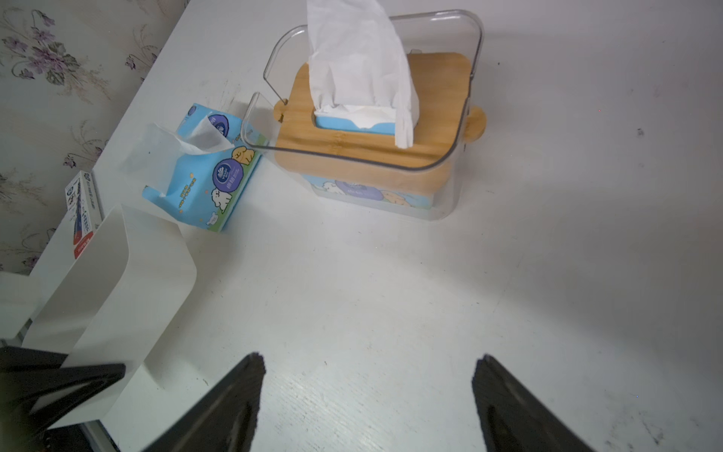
the blue tissue paper pack near (209, 177) forward offset from the jaw tips along the tool axis - 22.8 centimeters
the blue tissue paper pack near (209, 177) left-right relation to gripper - left
